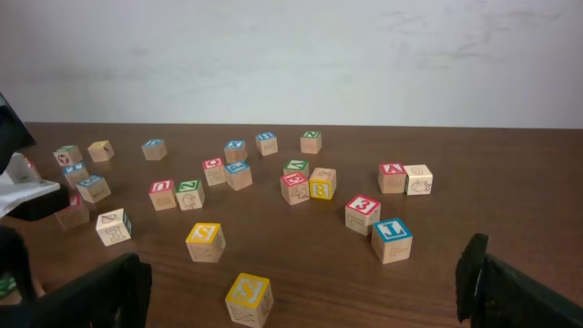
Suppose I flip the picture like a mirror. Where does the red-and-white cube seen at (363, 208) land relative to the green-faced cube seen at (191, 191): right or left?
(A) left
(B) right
A

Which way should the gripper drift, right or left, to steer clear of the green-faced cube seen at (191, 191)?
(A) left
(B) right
B

